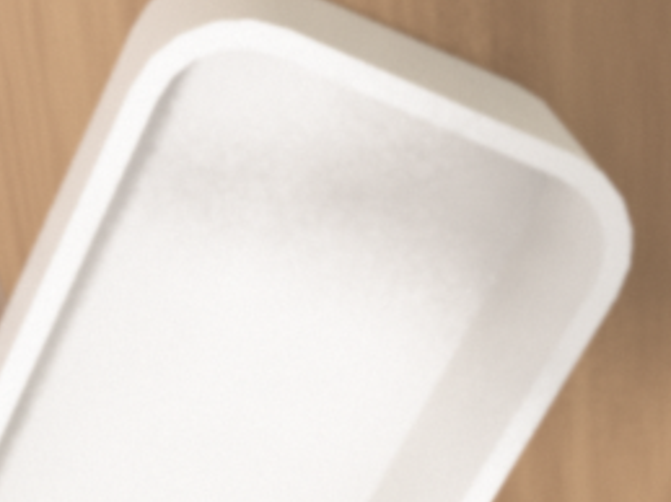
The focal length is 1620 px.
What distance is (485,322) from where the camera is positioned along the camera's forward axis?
18.93 inches

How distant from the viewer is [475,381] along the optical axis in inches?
18.48

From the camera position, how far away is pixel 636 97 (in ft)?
1.561

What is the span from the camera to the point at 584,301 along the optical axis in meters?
0.425

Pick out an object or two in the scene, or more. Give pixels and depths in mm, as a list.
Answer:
- bin (250, 397): 493 mm
